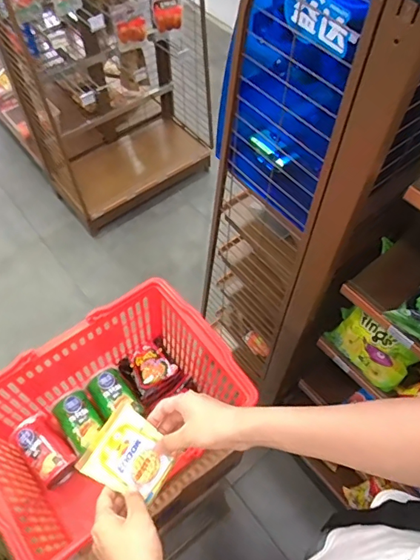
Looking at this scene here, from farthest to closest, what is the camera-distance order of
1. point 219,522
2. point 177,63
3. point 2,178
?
1. point 2,178
2. point 177,63
3. point 219,522

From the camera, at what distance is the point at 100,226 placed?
2.080 meters

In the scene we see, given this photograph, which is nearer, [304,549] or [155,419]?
[155,419]

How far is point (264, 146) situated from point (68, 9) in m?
1.037

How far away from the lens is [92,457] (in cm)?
60.6

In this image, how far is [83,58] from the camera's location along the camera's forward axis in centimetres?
190.1

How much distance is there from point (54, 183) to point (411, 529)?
191.1 cm

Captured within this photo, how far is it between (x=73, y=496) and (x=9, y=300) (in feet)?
3.771

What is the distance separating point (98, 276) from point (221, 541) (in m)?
1.067

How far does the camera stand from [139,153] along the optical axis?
7.450ft

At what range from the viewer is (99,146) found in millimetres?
2219

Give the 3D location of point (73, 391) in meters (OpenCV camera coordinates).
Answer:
(-0.257, 0.210, 0.909)

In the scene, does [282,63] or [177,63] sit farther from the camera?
[177,63]

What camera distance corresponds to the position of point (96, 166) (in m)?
2.074

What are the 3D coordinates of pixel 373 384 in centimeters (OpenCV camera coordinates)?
(33.6, 21.5, 99.5)

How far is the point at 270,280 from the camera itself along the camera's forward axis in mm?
1008

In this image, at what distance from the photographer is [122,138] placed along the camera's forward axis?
2254 mm

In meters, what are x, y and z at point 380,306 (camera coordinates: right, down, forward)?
(0.291, 0.045, 0.818)

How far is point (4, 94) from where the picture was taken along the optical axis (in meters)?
2.231

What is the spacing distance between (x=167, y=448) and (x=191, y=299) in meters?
1.506

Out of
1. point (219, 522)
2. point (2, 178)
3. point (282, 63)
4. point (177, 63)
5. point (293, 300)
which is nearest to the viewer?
point (282, 63)

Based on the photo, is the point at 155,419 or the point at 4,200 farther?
the point at 4,200

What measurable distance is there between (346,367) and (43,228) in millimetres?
1500
